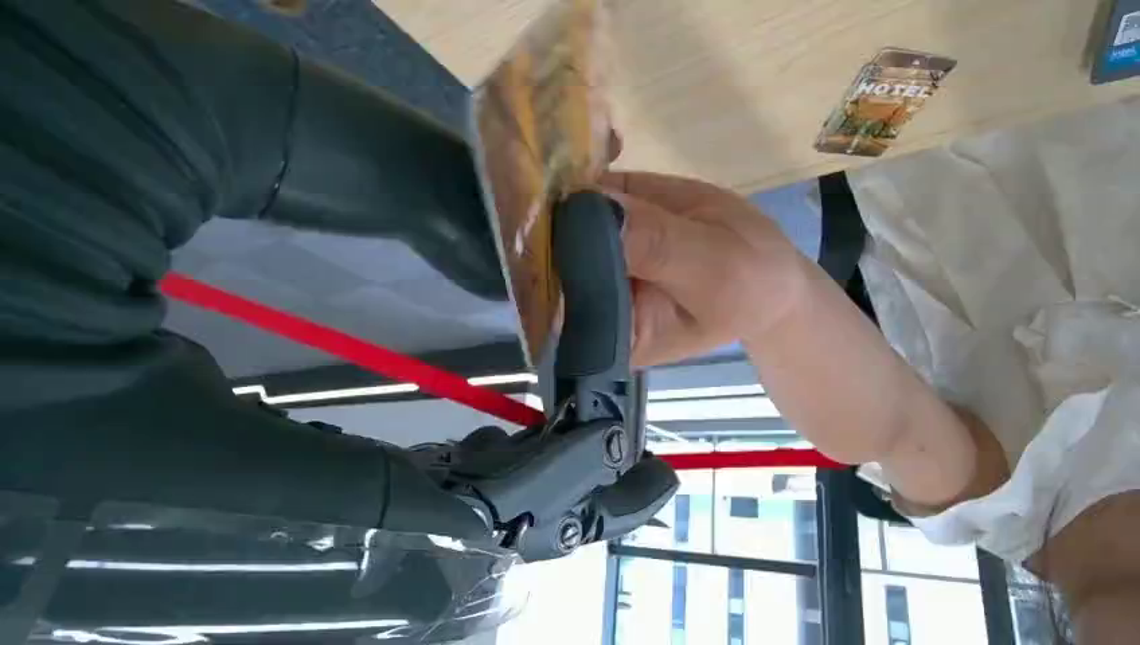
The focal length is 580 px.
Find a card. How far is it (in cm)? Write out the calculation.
Position in the image: (896, 83)
Edges: (838, 152), (922, 53)
Span in pixels = √((922 − 838)² + (152 − 53)²) = 130 px
True span ≈ 9.7 cm
Depth = focal length × true span / span in pixels = 580 × 9.7 / 130 = 43.3 cm
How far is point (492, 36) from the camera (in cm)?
39.7
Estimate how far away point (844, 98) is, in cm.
42.3
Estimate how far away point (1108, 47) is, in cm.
35.2
